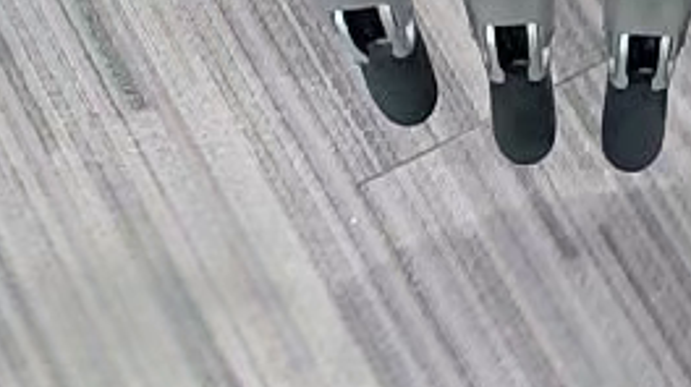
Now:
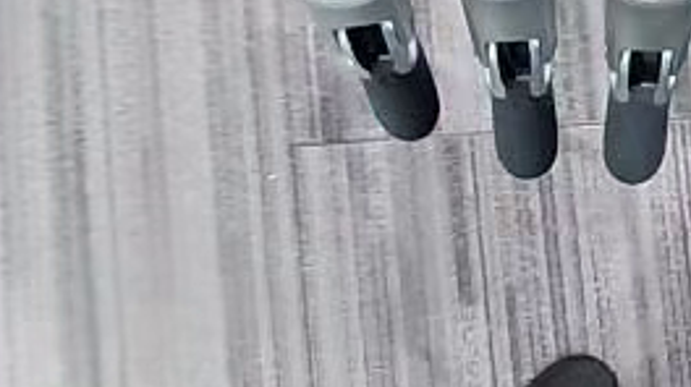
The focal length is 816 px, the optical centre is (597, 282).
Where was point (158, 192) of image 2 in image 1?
[258, 275]
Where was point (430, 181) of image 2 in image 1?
[491, 165]
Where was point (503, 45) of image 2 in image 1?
on the gripper
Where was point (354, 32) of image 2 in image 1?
on the gripper
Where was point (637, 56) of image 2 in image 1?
on the gripper
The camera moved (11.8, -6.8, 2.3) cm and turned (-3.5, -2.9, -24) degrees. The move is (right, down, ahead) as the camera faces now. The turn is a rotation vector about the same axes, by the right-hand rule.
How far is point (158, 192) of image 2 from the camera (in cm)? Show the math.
In image 1: (258, 275)
Lens distortion: small
Corrected for the turn = (258, 275) rotated by (3.5, 2.9, 24) degrees = (344, 100)
Shift in x = 344 - 158 = 186 px
Pixels from centre = 344 - 597 = -253 px
Depth = (focal length * move right - pixels from centre * move ahead) / shift = (816 * 11.8 - (-253) * 2.3) / 186 = (9628.8 - (-581.9)) / 186 = 10210.7 / 186 = 54.9 cm
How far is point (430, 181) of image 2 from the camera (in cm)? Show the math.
In image 1: (491, 165)
Lens distortion: small
Corrected for the turn = (491, 165) rotated by (3.5, 2.9, 24) degrees = (598, 91)
Shift in x = 598 - 430 = 168 px
Pixels from centre = 598 - 597 = 1 px
Depth = (focal length * move right - pixels from centre * move ahead) / shift = (816 * 11.8 - 1 * 2.3) / 168 = (9628.8 - 2.3) / 168 = 9626.5 / 168 = 57.3 cm
